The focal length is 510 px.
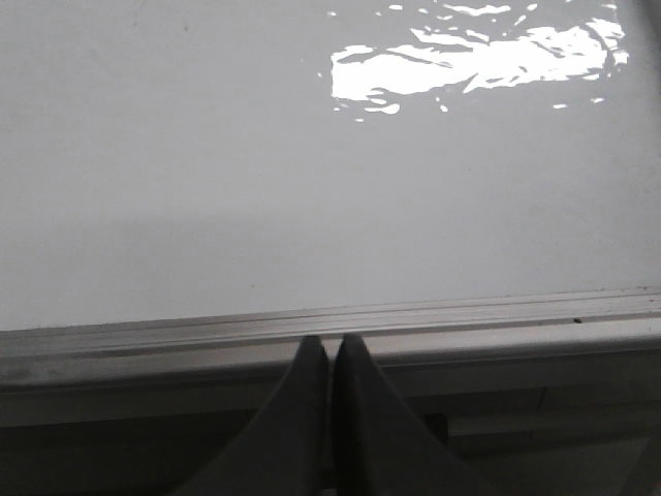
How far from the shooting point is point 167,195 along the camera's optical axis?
0.186m

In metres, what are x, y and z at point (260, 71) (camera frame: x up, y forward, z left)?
(0.059, 0.193, 0.027)

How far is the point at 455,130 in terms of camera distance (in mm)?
191

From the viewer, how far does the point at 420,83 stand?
19.4cm

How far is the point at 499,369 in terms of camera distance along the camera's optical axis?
0.174 m

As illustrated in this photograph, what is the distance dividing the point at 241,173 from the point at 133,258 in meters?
0.049

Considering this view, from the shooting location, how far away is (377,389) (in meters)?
0.088

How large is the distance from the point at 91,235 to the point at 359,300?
0.323 ft

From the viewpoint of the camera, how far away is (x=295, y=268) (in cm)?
18.3

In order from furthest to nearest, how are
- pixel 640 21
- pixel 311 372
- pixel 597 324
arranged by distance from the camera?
pixel 640 21
pixel 597 324
pixel 311 372

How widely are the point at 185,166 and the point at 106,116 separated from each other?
35 millimetres

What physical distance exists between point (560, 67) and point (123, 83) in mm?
165

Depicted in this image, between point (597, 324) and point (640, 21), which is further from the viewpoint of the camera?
point (640, 21)

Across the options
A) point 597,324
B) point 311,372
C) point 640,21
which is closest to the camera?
point 311,372

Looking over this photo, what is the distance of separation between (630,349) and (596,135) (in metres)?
0.078

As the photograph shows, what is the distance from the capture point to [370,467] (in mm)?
66

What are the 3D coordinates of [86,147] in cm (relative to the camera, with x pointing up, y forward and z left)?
(2.9, 18.7, 8.9)

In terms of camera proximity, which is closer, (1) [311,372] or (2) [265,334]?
(1) [311,372]

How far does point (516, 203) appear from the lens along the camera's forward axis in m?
0.187

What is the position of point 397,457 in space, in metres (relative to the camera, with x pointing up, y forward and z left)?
(-0.031, 0.069, -0.009)

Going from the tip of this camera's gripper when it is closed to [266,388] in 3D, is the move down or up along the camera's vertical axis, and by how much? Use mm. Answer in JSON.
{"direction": "down", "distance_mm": 21}

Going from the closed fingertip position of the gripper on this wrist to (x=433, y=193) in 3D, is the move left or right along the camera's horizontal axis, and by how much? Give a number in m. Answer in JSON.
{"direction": "right", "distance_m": 0.038}

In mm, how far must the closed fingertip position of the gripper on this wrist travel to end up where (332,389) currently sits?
15

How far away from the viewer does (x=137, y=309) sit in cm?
18.0

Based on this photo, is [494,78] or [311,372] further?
[494,78]

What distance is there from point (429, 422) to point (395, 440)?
0.124 metres

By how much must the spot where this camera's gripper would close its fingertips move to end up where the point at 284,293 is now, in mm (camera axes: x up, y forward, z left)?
(9, 65, 16)
